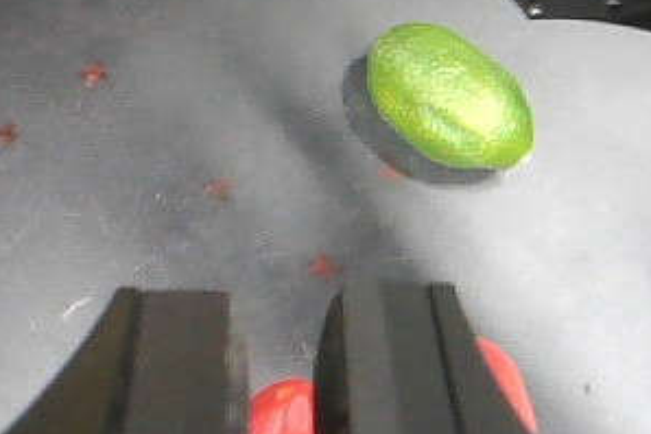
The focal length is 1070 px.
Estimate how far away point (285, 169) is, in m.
0.493
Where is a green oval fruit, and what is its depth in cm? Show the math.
Pixel: (435, 90)
Endpoints: (374, 44), (524, 156)
Span in pixels = √((524 − 374)² + (156 − 44)²) = 187 px
Physical span ≈ 8.2 cm
Distance = focal length × physical span / span in pixels = 1070 × 8.2 / 187 = 46.9 cm
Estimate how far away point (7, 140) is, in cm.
48.5
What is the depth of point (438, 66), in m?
0.465
